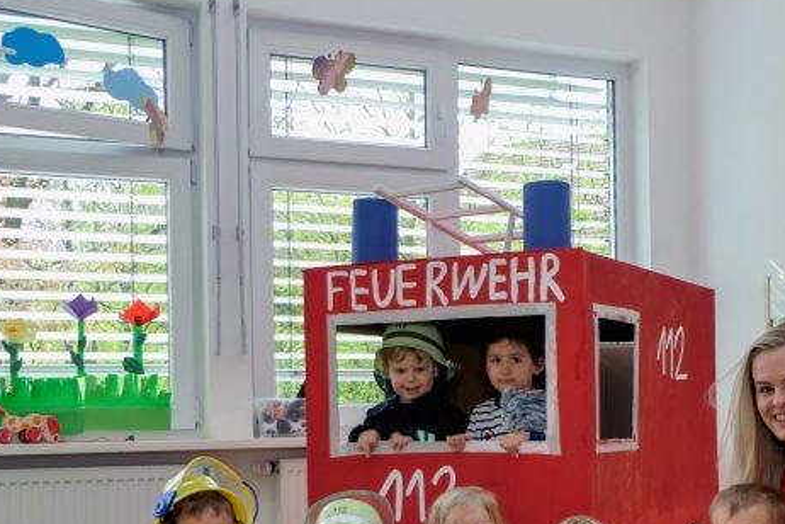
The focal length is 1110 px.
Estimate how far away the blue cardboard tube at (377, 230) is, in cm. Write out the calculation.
Edges: (374, 196), (374, 263)
Physical size ≈ 19.9 cm
Apparent size = 263 − 196 = 67 px
Distance = focal length × physical size / apparent size = 1110 × 19.9 / 67 = 329.7 cm
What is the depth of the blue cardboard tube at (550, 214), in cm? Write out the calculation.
Edges: (546, 179), (546, 249)
Physical size ≈ 19.4 cm
Apparent size = 249 − 179 = 70 px
Distance = focal length × physical size / apparent size = 1110 × 19.4 / 70 = 307.6 cm
